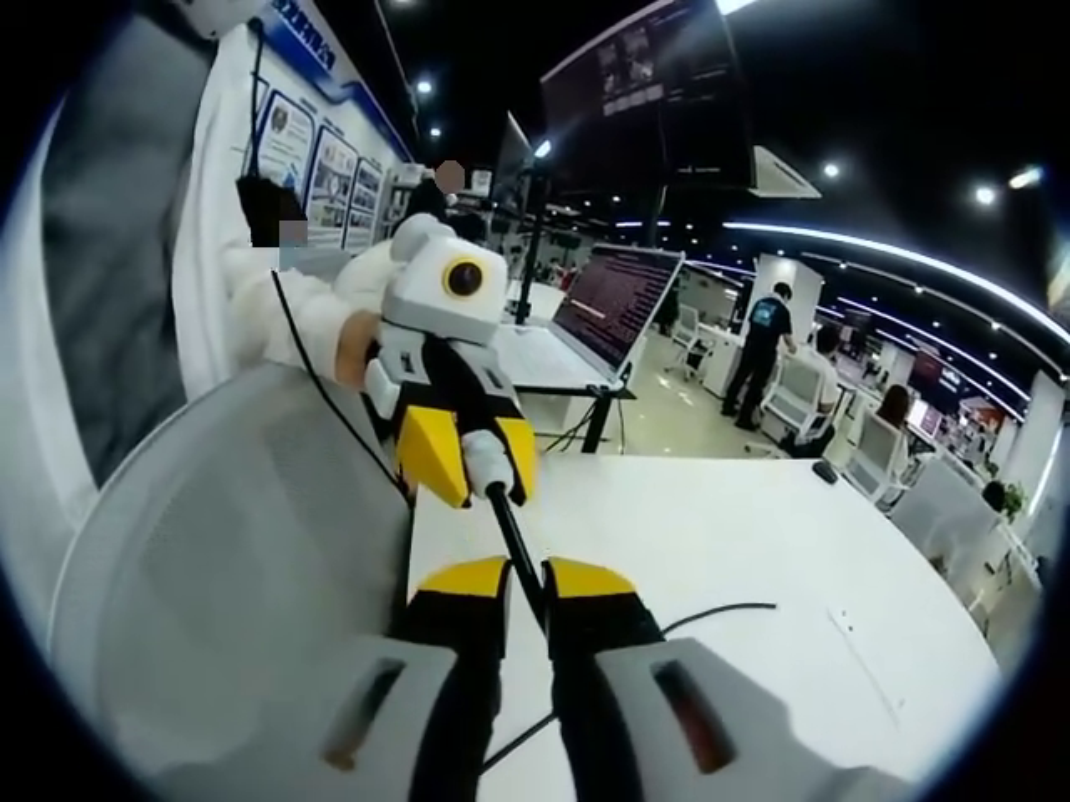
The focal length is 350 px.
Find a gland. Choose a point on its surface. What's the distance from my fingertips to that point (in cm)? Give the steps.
Where the fingertips would meet: at (545, 563), depth ~ 12.5 cm
Gland: at (487, 453), depth ~ 14.6 cm
Ahead = object depth - fingertip depth = 14.6 - 12.5 = 2.1 cm
Right of the fingertips ~ -2.4 cm
Down from the fingertips ~ -4.0 cm
Total distance = sqrt(ahead**2 + right**2 + down**2) = sqrt(2.1**2 + (-2.4)**2 + (-4.0)**2) = 5.1 cm
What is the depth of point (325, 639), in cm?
19.6
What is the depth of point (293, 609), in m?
0.181
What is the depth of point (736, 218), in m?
4.089
